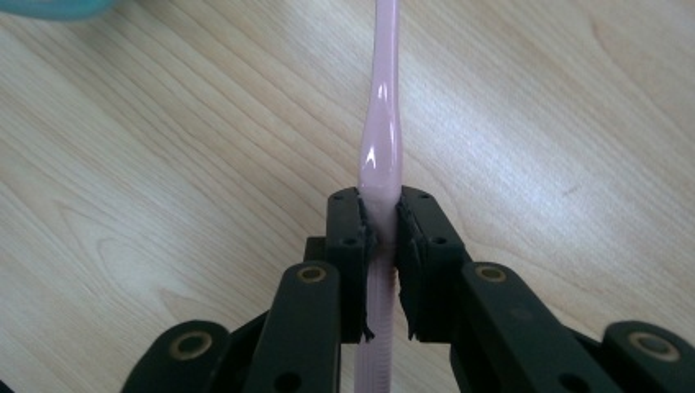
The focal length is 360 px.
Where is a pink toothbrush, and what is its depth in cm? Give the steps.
Pixel: (381, 154)
Opposite edges: (359, 195), (398, 197)
Size in pixels = √((398 − 359)² + (197 − 195)²) = 39 px
Actual size ≈ 1.0 cm
Distance = focal length × actual size / size in pixels = 360 × 1.0 / 39 = 9.2 cm
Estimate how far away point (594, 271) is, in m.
0.168
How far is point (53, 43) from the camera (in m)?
0.185
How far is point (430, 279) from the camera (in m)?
0.074
